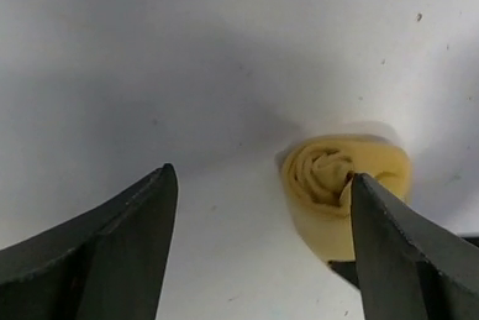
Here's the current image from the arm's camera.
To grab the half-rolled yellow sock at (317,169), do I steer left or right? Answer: right
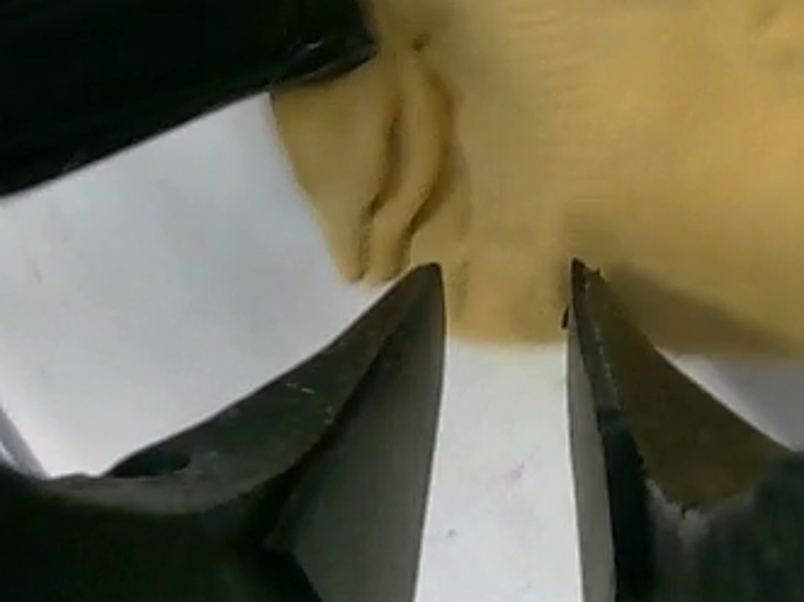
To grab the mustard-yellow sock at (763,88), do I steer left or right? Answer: right
